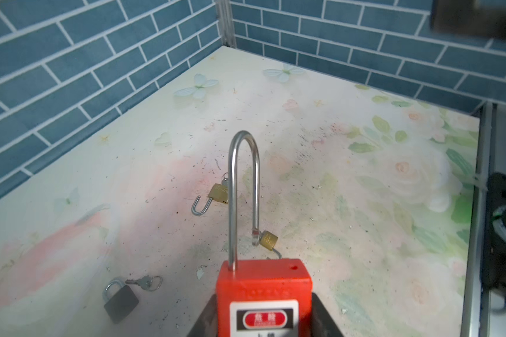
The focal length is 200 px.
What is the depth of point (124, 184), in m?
0.370
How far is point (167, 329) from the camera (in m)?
0.246
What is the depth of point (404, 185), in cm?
34.0
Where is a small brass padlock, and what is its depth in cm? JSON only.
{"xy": [269, 239], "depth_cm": 29.1}
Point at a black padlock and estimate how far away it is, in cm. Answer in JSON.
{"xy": [122, 302], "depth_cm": 25.6}
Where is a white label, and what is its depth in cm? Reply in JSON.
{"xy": [263, 322], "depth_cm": 7.8}
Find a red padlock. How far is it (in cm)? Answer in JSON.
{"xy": [263, 289], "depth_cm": 7.8}
